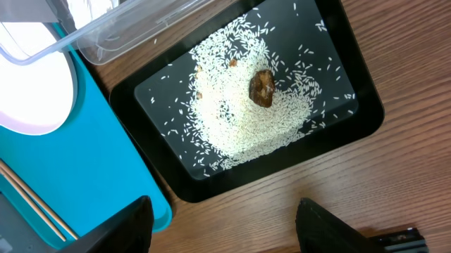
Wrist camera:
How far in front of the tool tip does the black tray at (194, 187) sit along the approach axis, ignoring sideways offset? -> 7.9 inches.
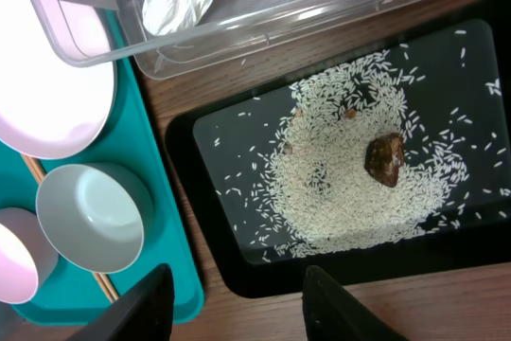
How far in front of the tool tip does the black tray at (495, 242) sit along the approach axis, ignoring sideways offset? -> 5.1 inches.
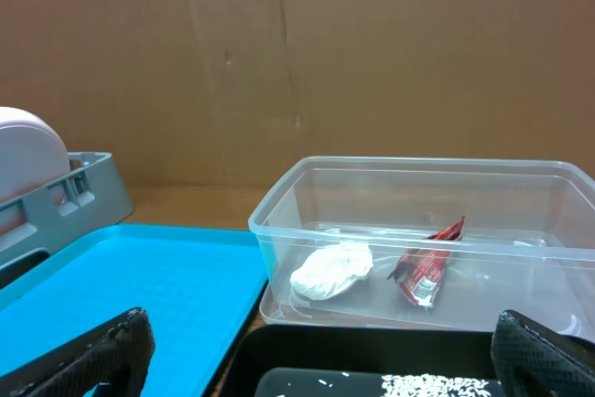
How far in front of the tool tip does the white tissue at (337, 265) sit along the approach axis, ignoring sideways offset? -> 9.0 inches.
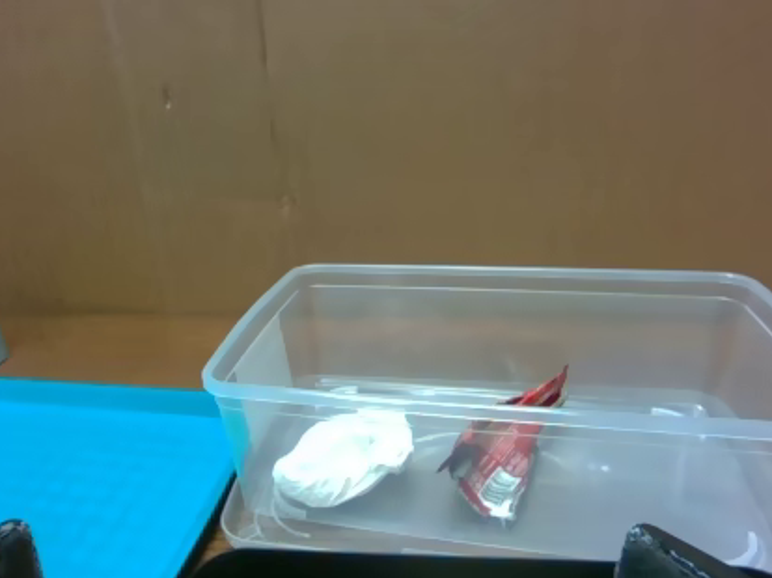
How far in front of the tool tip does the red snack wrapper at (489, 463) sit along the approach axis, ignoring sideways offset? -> 7.0 inches.
